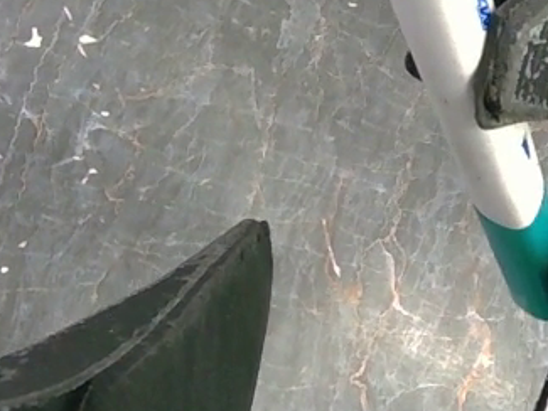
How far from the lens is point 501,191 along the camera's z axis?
109 mm

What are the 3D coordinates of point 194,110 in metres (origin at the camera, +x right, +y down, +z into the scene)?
(-0.042, -0.053, 0.416)

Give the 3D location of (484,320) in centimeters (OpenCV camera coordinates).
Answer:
(12.8, 7.1, 43.4)

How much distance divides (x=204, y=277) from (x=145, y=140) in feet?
0.99

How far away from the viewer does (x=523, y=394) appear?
430 mm

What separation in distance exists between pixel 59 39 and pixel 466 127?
344mm

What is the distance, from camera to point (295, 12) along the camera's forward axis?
0.44 m

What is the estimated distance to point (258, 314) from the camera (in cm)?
14.3

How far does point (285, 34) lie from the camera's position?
0.44 metres

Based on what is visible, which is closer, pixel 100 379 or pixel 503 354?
pixel 100 379

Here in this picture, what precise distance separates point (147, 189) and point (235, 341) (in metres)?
0.28

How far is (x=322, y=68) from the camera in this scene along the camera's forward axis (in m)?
0.44

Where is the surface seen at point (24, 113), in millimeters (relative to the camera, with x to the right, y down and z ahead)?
(-122, -47, 394)

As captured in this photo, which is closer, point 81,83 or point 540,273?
point 540,273

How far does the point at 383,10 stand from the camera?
0.46 m

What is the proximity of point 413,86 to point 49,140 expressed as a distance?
0.21m

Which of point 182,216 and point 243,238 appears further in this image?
point 182,216

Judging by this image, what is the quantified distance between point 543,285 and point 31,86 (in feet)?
1.07

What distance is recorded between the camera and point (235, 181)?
1.356ft

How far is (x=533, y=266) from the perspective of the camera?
0.407 ft

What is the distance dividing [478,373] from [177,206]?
0.20m

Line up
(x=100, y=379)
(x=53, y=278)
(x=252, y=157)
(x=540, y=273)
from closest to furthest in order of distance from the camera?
(x=100, y=379), (x=540, y=273), (x=53, y=278), (x=252, y=157)

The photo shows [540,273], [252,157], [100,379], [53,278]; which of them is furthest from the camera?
[252,157]
